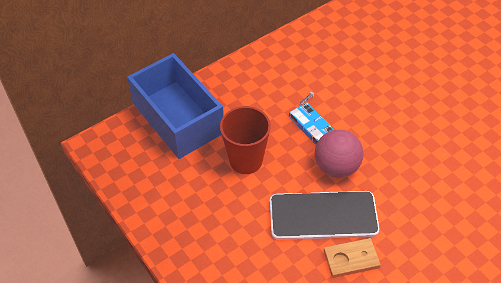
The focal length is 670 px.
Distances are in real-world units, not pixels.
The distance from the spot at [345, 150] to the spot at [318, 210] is 9 cm.
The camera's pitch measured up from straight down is 37°.
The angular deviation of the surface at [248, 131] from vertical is 7°.
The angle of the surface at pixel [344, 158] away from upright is 41°.
